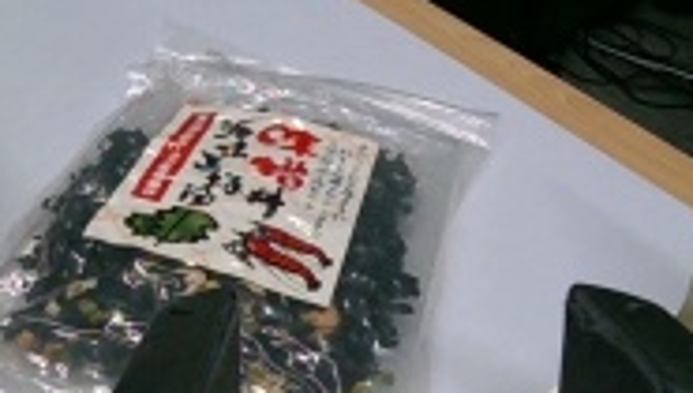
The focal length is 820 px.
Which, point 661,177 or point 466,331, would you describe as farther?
point 661,177

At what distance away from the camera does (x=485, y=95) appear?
0.493m

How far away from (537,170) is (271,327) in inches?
7.98

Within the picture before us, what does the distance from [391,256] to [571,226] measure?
11.5 centimetres

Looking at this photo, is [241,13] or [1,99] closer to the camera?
[1,99]

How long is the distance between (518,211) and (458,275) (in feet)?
0.200

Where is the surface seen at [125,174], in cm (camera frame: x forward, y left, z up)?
(35.6, 9.6, 0.9)

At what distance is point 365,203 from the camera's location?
1.203 ft

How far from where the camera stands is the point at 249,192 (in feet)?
1.167

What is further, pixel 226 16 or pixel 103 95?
pixel 226 16

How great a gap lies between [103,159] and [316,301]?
0.414 feet

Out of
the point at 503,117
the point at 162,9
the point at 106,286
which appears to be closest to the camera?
the point at 106,286

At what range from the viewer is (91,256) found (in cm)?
31.1

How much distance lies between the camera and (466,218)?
0.403 metres

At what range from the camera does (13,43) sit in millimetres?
466

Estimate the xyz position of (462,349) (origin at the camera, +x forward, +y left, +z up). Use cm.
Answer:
(33.7, -4.8, -6.4)

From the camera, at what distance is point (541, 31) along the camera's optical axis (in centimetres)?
181.0

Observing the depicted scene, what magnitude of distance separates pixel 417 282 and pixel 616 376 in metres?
0.256

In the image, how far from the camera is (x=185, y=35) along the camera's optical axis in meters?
0.491

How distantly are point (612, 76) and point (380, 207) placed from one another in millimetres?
1688

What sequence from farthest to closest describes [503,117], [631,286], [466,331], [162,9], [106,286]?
1. [162,9]
2. [503,117]
3. [631,286]
4. [466,331]
5. [106,286]

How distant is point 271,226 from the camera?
0.341m

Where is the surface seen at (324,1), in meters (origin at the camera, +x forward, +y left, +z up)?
(0.555, 0.015, 0.127)
